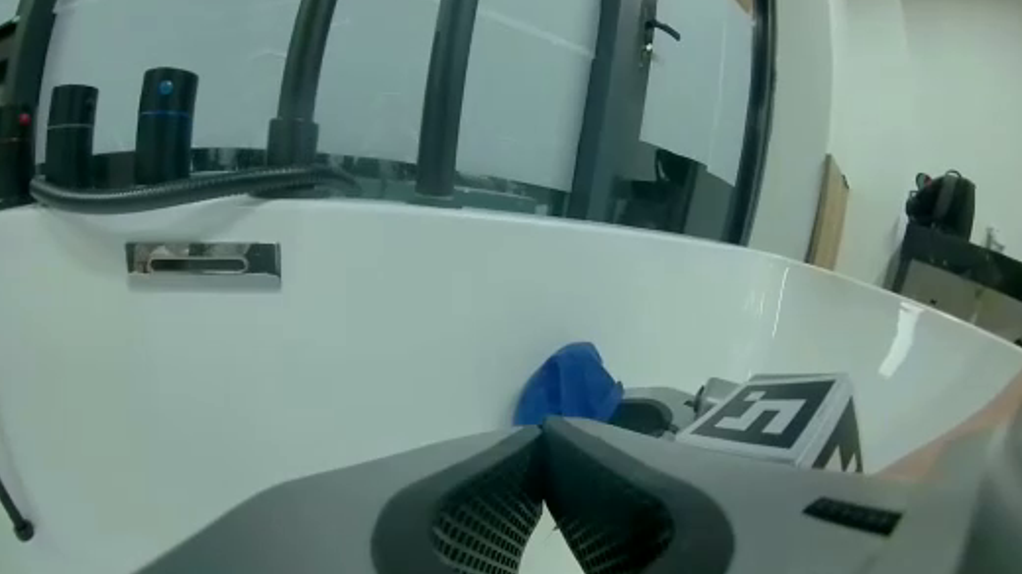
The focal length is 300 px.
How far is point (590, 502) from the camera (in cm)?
7.8
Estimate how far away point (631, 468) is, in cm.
7.0
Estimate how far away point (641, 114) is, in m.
0.766
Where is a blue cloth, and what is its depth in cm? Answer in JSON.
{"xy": [570, 382], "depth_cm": 20.4}
